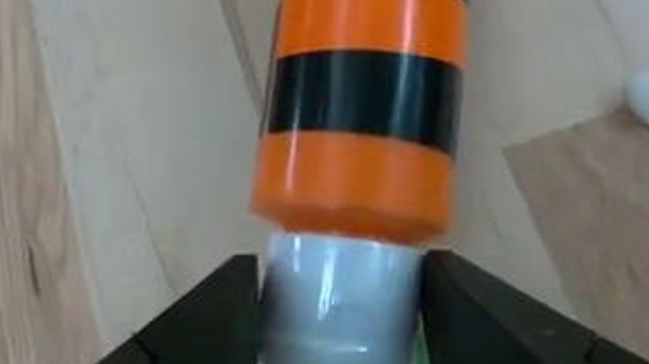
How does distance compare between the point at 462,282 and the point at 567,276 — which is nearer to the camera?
the point at 462,282

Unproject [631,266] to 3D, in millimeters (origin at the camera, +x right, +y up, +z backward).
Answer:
(56, -15, -125)

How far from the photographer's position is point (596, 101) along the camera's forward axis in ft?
0.44

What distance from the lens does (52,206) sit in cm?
13.9

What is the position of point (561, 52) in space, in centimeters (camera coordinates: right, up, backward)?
(4.8, 2.7, -13.9)

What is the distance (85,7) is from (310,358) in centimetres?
10.3

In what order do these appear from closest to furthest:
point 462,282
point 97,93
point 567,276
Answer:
1. point 462,282
2. point 567,276
3. point 97,93

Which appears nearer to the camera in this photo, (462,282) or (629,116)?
(462,282)

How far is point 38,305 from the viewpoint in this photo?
0.13 metres

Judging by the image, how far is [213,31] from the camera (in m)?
0.15

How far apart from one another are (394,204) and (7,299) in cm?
8.5

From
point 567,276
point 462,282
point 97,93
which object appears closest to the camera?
point 462,282

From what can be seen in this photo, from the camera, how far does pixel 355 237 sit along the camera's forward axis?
10.2 centimetres

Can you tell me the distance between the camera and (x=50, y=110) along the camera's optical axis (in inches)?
5.77

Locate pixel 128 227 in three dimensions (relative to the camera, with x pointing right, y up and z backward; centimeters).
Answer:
(-4.1, -0.9, -13.6)

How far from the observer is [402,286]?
103 mm

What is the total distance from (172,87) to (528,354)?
100 mm

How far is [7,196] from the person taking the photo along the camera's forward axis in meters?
0.14

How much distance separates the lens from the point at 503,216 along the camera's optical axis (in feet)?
0.43

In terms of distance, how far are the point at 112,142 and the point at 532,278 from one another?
0.296 ft

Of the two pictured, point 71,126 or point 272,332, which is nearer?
point 272,332

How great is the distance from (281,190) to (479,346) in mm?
37

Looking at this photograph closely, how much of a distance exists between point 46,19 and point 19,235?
53 mm
